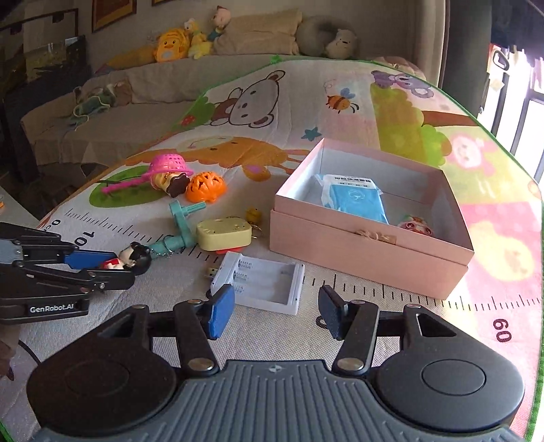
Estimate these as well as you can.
Could you say which is larger in real life, the orange toy pumpkin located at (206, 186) or the pink box located at (306, 231)?
the pink box
The location of the orange toy pumpkin located at (206, 186): how do I move the pink box located at (306, 231) there, using the camera's left/right, up/down and forward/back?
left 12.2 cm, up 6.0 cm and forward 9.5 cm
